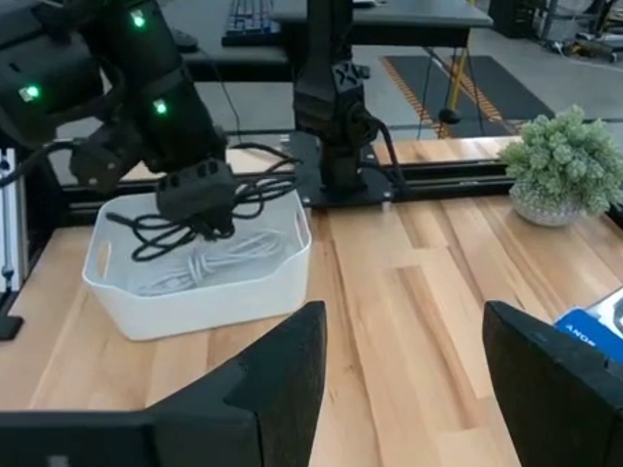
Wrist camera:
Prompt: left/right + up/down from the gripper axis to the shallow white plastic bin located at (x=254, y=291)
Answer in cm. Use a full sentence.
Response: Aligning the claw with the shallow white plastic bin located at (x=254, y=291) in the gripper's frame takes 12.1 centimeters left and 13.7 centimeters down.

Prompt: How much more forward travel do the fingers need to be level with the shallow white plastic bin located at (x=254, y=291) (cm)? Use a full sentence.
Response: Along where the gripper points, the separation between its tips and the shallow white plastic bin located at (x=254, y=291) is 28.1 centimeters.

